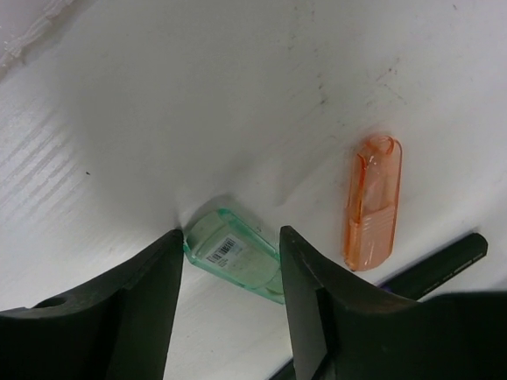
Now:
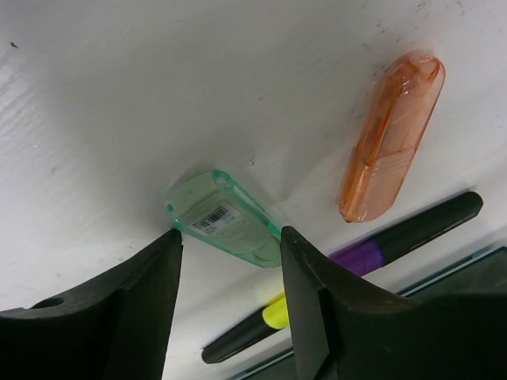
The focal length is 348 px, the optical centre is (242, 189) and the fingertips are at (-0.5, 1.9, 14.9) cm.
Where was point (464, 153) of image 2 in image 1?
[452, 201]
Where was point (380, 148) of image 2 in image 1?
[363, 208]
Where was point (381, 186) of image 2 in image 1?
[374, 238]
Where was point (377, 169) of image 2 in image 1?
[367, 224]
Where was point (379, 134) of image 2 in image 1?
[359, 197]
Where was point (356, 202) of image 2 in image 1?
[356, 253]
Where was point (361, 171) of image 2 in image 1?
[353, 227]
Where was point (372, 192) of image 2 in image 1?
[367, 243]
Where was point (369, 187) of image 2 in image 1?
[362, 240]
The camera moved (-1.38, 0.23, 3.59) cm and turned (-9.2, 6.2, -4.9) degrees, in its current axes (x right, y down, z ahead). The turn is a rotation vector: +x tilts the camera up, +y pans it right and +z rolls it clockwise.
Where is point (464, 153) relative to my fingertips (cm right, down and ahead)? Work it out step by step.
In image 1: (452, 201)
Lens distortion: small
Without the rotation = (452, 201) rotated by (9.2, -6.2, 4.9) degrees = (405, 161)
Parallax in x = 405 − 464 = -59 px
Pixels from centre = 405 − 242 = 163 px
Depth = (focal length × move right − pixels from centre × move ahead) ÷ parallax = (348 × (-1.38) − 163 × 3.59) ÷ (-59) = (-480.24 − 585.17) ÷ (-59) = -1065.41 ÷ (-59) = 18.1 cm
Right of the camera ≈ 11.8 cm
Down from the camera ≈ -1.9 cm
From the fingertips = (right, down, depth) − fingertips = (11.8, -1.9, 18.1) − (-0.5, 1.9, 14.9) = (12.3, -3.8, 3.2) cm
Is that point where the fingertips would close? no
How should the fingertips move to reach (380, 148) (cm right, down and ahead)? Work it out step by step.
In image 1: (363, 208)
Lens distortion: small
Without the rotation = (363, 208) rotated by (9.2, -6.2, 4.9) degrees = (323, 161)
Parallax in x = 323 − 380 = -57 px
Pixels from centre = 323 − 242 = 81 px
Depth = (focal length × move right − pixels from centre × move ahead) ÷ parallax = (348 × (-1.38) − 81 × 3.59) ÷ (-57) = (-480.24 − 290.79) ÷ (-57) = -771.03 ÷ (-57) = 13.5 cm
Right of the camera = (x − centre x) × depth ÷ focal length = (380 − 242) × 13.5 ÷ 348 = 5.4 cm
Down from the camera = (y − centre y) × depth ÷ focal length = (148 − 189) × 13.5 ÷ 348 = -1.6 cm
From the fingertips = (right, down, depth) − fingertips = (5.4, -1.6, 13.5) − (-0.5, 1.9, 14.9) = (5.9, -3.5, -1.4) cm
Is that point where the fingertips would close? no
